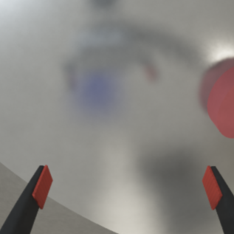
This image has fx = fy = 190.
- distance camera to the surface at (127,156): 18.3 cm
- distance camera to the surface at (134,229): 29.4 cm
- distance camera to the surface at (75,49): 12.1 cm
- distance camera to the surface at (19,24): 10.7 cm
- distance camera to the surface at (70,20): 11.0 cm
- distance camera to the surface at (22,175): 19.2 cm
